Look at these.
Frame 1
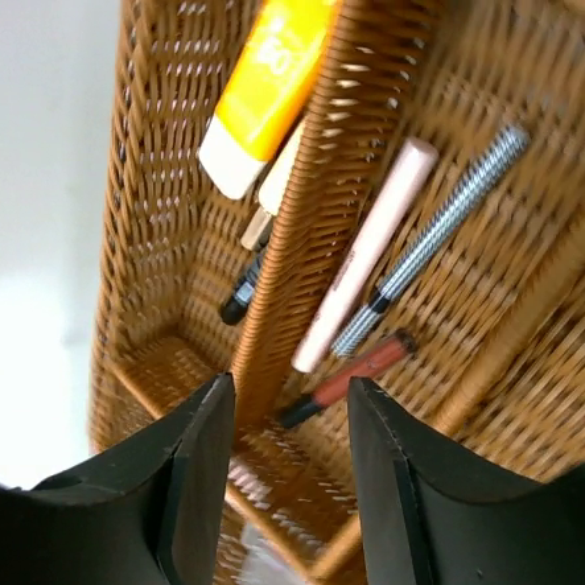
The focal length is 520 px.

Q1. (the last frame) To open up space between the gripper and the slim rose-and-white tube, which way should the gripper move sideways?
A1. left

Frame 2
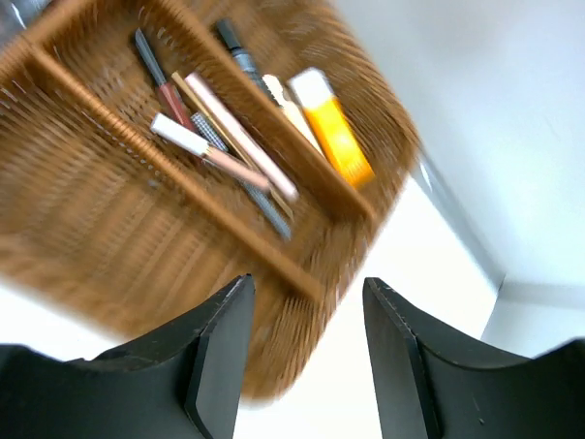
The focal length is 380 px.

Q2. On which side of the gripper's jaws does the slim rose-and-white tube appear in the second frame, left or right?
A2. left

